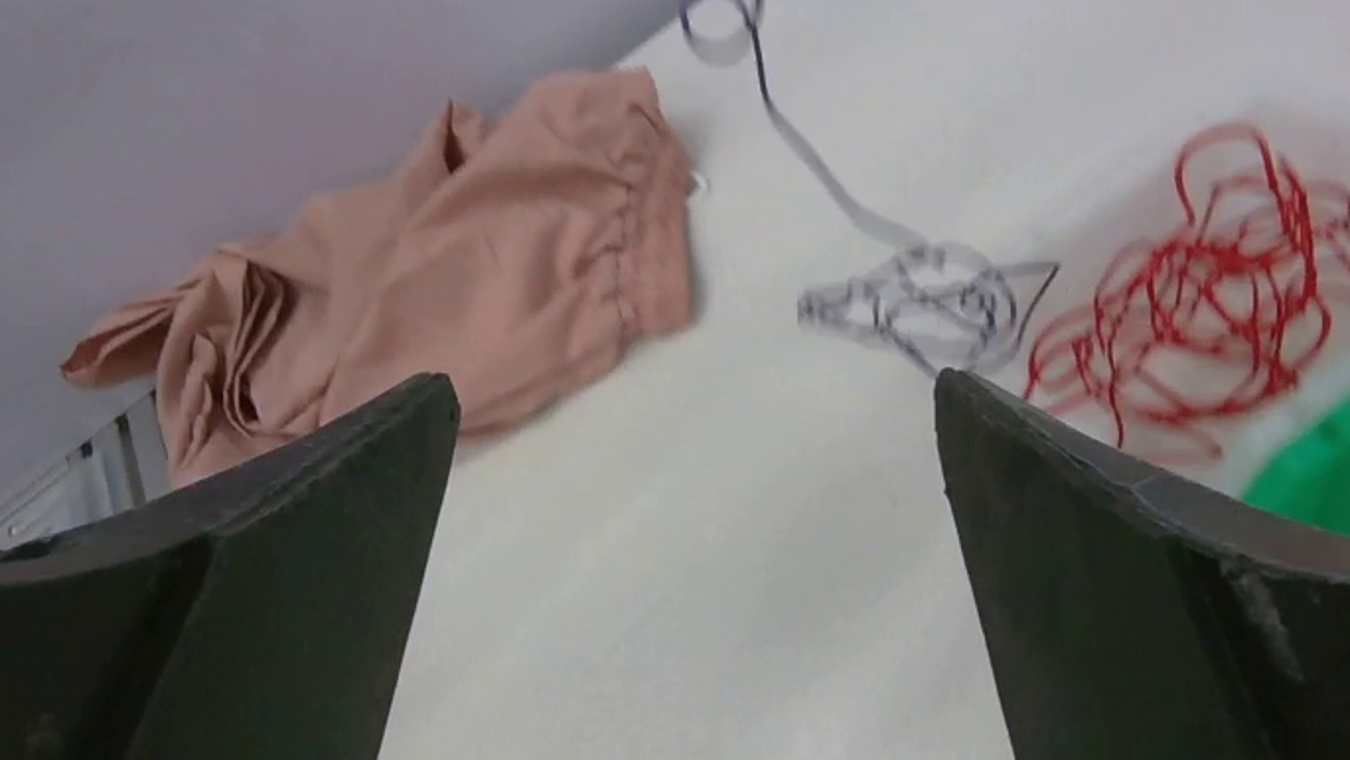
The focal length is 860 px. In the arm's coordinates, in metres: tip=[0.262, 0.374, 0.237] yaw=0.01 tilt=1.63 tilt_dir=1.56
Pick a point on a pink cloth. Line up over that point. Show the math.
Pink cloth: pixel (484, 267)
Spot straight below the gripper: (917, 745)
Offset right in the image ~ -0.199 m
Offset up in the image ~ 0.261 m
Image right, in the arm's axes = (cos(yaw), sin(yaw)) = (cos(0.01), sin(0.01)) = (1.000, 0.010)
Image up, in the arm's axes = (-sin(yaw), cos(yaw)) = (-0.010, 1.000)
Move = offset right * image right + offset up * image up = -0.199 * (1.000, 0.010) + 0.261 * (-0.010, 1.000) = (-0.202, 0.259) m
New position = tip + move = (0.262, 0.374) + (-0.202, 0.259) = (0.060, 0.633) m
Length of the move = sqrt((-0.202)**2 + 0.259**2) = 0.328 m
Lined up to begin with (within 0.02 m)? 0.328 >= 0.02, so no
